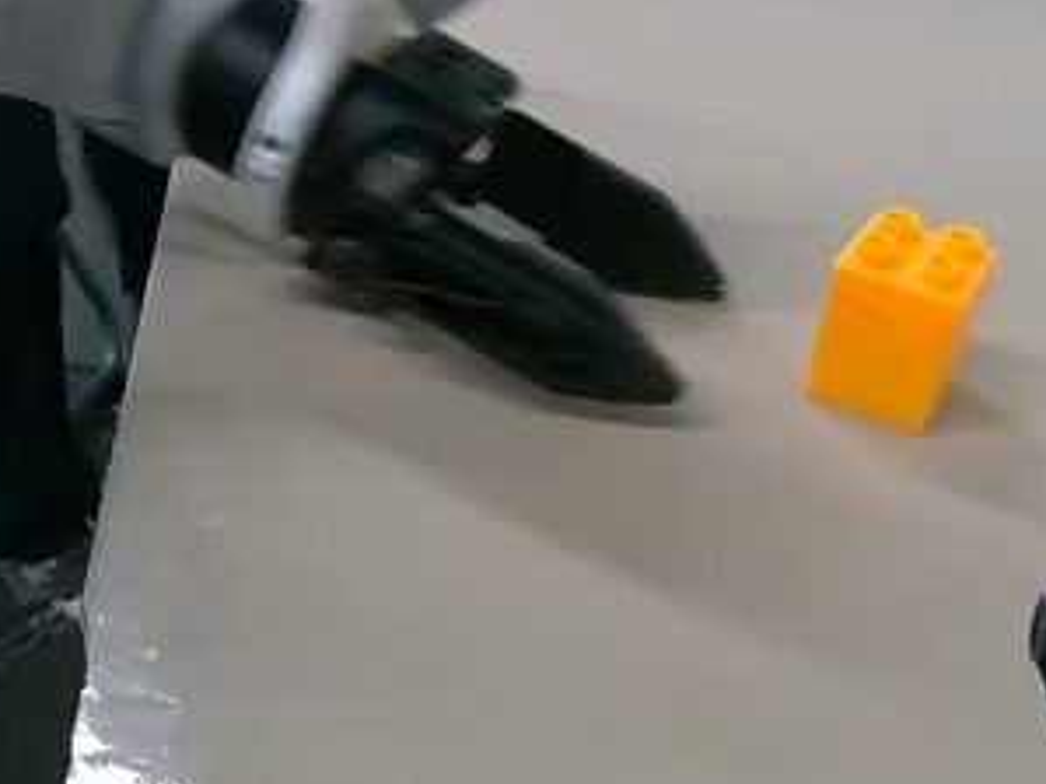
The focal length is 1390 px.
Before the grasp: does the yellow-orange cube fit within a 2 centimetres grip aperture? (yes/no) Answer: no
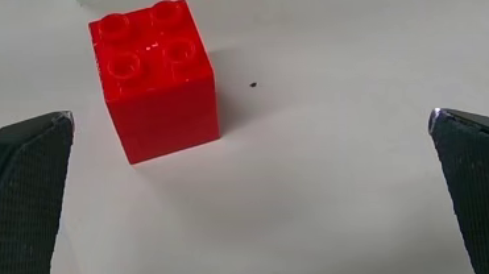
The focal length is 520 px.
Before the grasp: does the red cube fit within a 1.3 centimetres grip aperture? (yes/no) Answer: no
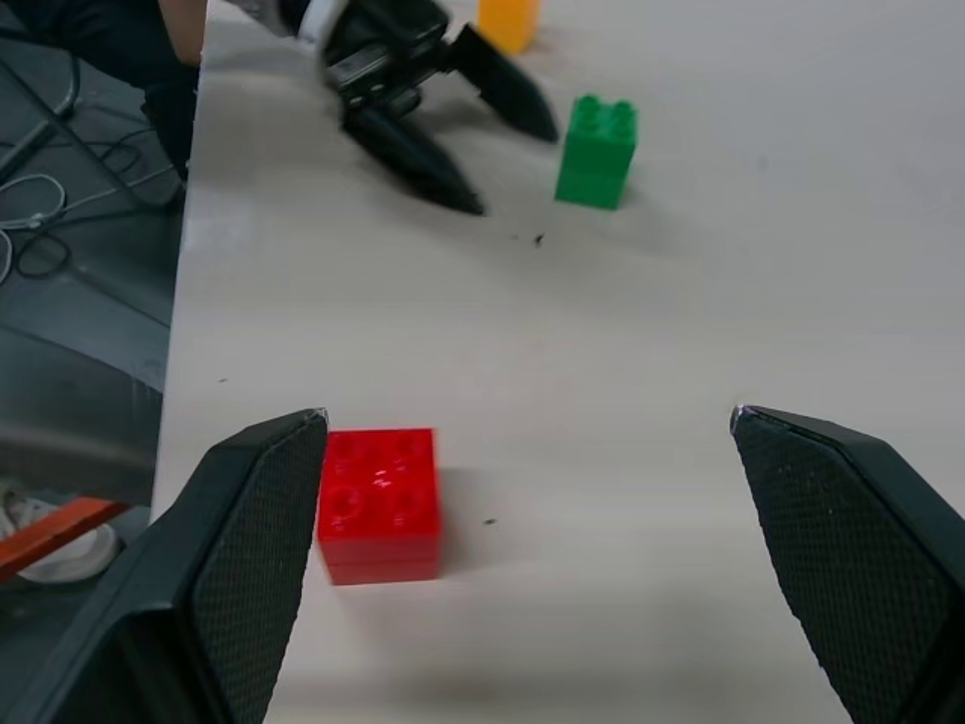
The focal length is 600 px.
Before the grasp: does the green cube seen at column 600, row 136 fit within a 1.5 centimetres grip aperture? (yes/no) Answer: no
